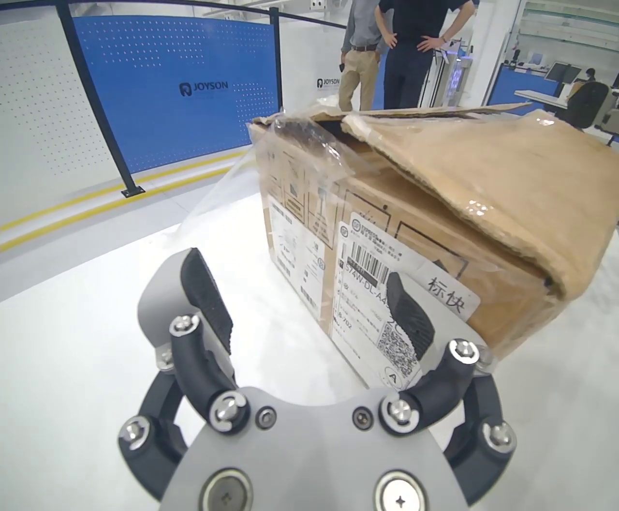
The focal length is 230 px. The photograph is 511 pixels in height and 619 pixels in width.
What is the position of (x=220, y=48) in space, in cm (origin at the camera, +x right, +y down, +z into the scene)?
(-71.4, -155.5, 164.7)

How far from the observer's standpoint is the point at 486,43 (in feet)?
14.842

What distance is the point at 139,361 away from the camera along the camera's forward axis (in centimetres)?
20.1

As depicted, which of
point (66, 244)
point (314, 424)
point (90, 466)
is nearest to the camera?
point (314, 424)

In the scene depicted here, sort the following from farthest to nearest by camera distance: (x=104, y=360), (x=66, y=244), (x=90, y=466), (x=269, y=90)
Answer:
(x=269, y=90) > (x=66, y=244) > (x=104, y=360) > (x=90, y=466)

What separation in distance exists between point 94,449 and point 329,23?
3.132m

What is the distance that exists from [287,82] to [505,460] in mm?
2746

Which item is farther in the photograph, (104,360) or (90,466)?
(104,360)

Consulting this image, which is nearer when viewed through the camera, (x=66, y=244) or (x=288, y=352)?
(x=288, y=352)

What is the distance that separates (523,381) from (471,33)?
7.430m

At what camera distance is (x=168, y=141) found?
170.2 cm

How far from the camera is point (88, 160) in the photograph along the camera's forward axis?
4.616ft

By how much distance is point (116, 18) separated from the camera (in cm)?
117.8

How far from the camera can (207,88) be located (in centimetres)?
172.1

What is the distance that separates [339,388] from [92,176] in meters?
2.082

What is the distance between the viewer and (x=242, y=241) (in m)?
0.337

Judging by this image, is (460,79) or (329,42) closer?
(329,42)

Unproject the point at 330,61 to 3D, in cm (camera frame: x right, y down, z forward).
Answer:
(15.9, -207.6, 239.1)

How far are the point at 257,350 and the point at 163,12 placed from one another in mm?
2167

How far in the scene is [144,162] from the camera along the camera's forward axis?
1.656 metres

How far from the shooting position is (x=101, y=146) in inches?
56.25

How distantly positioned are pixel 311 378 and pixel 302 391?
13mm

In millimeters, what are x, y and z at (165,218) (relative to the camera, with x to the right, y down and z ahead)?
(-981, -240, 1481)
